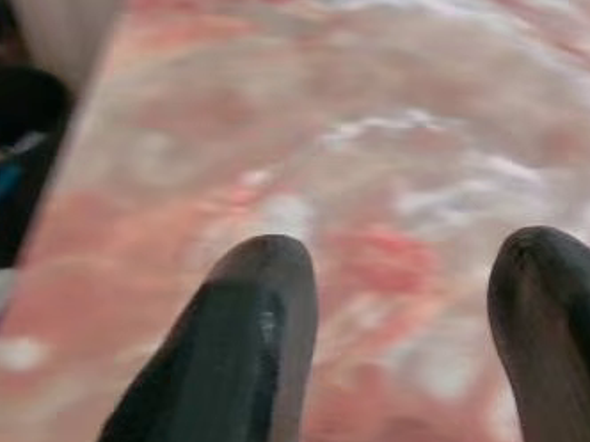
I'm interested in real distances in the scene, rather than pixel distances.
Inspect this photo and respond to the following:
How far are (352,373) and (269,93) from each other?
0.187 metres

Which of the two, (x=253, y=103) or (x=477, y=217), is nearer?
(x=477, y=217)

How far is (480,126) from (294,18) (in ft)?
0.503

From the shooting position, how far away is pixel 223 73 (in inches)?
16.11

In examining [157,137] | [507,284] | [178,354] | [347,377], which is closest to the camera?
[178,354]

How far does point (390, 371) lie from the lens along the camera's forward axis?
0.260 metres

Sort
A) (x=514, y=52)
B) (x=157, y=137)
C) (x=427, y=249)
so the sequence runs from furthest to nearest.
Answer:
(x=514, y=52), (x=157, y=137), (x=427, y=249)

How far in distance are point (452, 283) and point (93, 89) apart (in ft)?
0.745

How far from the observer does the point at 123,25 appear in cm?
45.2

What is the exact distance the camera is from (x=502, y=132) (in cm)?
36.4

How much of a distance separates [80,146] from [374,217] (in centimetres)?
15.0

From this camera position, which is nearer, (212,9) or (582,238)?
(582,238)

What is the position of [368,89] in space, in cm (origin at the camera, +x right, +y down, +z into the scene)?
(4.1, -7.2, 39.4)

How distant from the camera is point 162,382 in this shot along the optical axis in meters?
0.066

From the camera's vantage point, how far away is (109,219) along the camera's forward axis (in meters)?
0.321

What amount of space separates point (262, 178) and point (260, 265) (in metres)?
0.259

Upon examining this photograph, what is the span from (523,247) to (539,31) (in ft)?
1.265

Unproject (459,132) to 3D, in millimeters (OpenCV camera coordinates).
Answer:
(85, -46, 365)

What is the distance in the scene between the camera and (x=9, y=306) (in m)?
0.282

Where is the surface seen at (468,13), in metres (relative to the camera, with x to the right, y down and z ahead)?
(0.112, -0.135, 0.458)

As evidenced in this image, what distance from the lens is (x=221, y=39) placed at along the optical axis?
1.438 ft

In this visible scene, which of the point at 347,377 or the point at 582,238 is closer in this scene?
the point at 347,377

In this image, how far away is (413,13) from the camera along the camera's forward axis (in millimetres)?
459
